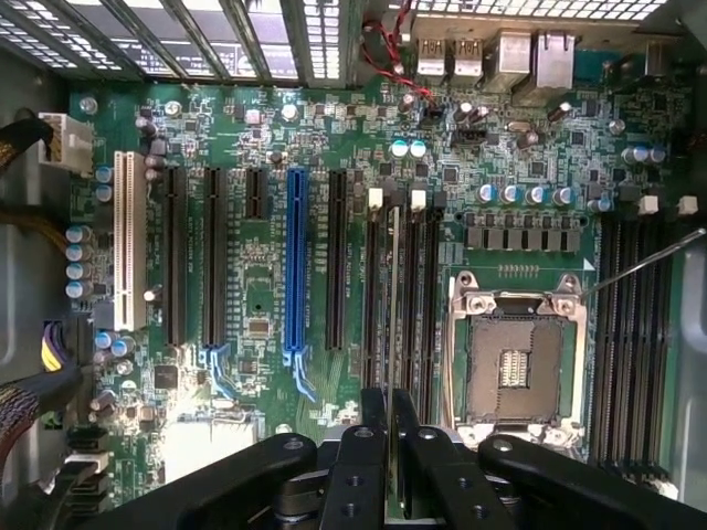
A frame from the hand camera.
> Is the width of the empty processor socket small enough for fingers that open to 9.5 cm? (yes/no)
Yes.
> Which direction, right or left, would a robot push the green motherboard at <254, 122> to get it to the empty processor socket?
Right.
